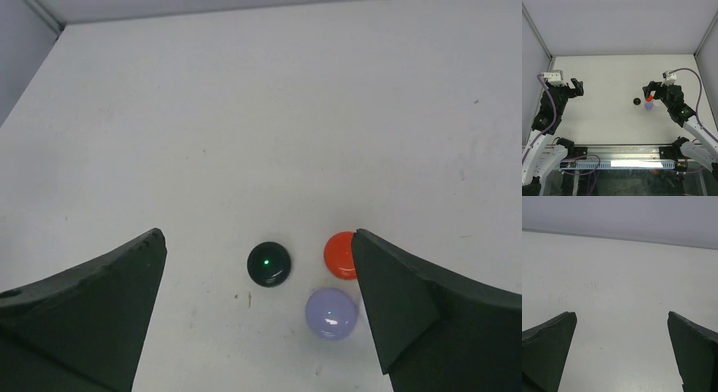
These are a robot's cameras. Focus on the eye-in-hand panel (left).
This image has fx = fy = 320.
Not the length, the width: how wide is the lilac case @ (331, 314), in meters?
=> 0.05
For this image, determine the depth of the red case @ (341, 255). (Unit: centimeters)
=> 32
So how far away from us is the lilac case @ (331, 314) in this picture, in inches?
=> 12
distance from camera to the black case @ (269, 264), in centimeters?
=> 33
